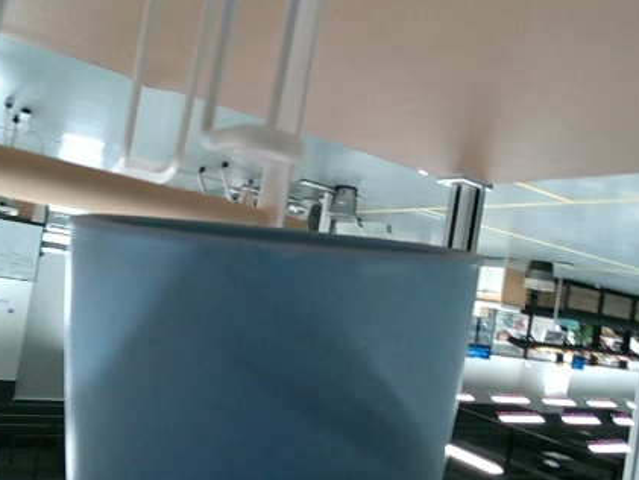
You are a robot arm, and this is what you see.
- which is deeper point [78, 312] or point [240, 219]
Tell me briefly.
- Looking at point [78, 312] and point [240, 219], the one further back is point [240, 219].
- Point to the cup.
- [264, 415]
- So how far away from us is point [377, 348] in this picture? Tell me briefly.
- In this image, the depth of point [377, 348] is roughly 3.5 inches.
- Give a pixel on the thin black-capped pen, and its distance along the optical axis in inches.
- I don't see any thin black-capped pen in this image.
